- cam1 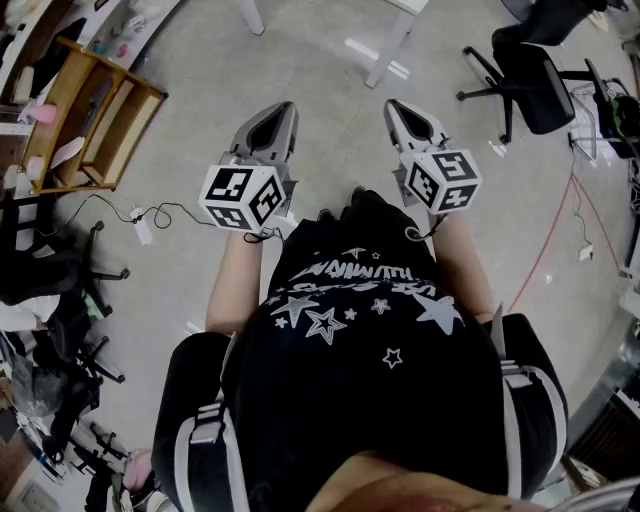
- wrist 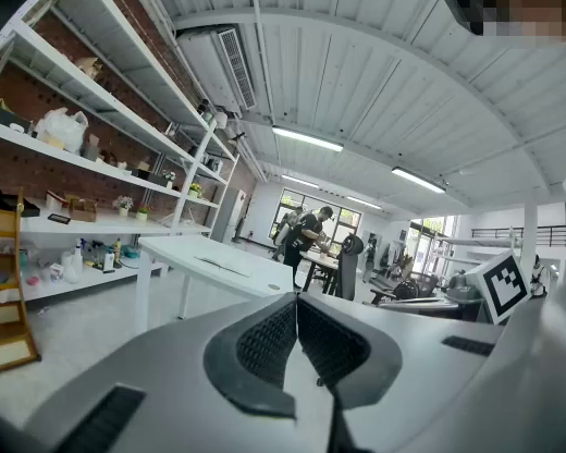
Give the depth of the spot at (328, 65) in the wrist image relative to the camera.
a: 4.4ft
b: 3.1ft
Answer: a
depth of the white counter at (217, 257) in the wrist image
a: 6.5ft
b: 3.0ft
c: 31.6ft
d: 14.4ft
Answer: b
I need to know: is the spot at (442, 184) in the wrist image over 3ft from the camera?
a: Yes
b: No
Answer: a
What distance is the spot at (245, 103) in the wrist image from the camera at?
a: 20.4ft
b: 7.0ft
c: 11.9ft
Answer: b
